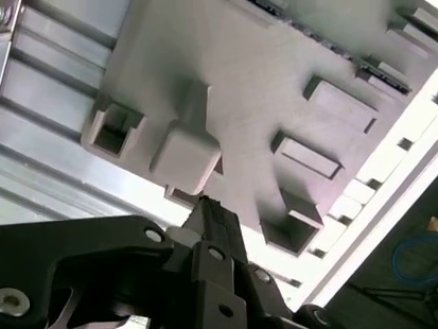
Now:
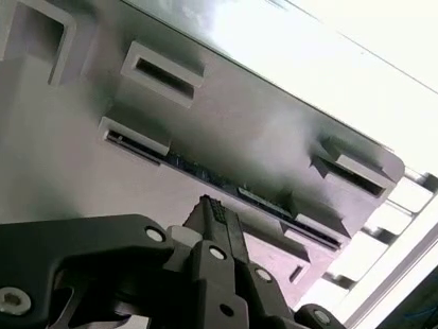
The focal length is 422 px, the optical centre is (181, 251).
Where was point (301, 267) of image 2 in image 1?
[374, 120]
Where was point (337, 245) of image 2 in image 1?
[408, 90]
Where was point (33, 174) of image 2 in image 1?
[166, 40]
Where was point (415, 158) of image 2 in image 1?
out of view
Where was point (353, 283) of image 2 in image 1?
[410, 145]
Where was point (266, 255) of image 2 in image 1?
[347, 108]
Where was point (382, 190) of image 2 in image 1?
out of view
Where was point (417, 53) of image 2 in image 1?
out of view
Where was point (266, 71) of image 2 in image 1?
out of view
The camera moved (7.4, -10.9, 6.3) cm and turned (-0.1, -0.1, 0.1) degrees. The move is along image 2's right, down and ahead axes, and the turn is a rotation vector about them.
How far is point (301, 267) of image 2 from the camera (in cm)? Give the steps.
In image 1: (374, 120)
Lens distortion: small
With the camera's turn undone = (374, 120) rotated by (0.1, 0.1, -0.1) degrees = (375, 119)
Shift in y = 119 - 267 = -148 px
Pixels from centre = 119 - 251 = -132 px
Depth = (focal length * move down - pixels from centre * move ahead) / shift = (422 * (-10.9) - (-132) * 6.3) / (-148) = (-4599.8 - (-831.6)) / (-148) = -3768.2 / (-148) = 25.5 cm
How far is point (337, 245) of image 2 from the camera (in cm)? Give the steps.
In image 1: (408, 90)
Lens distortion: small
With the camera's turn undone = (408, 90) rotated by (0.1, 0.1, -0.1) degrees = (409, 89)
Shift in y = 89 - 245 = -156 px
Pixels from centre = 89 - 251 = -162 px
Depth = (focal length * move down - pixels from centre * move ahead) / shift = (422 * (-10.9) - (-162) * 6.3) / (-156) = (-4599.8 - (-1020.6)) / (-156) = -3579.2 / (-156) = 22.9 cm
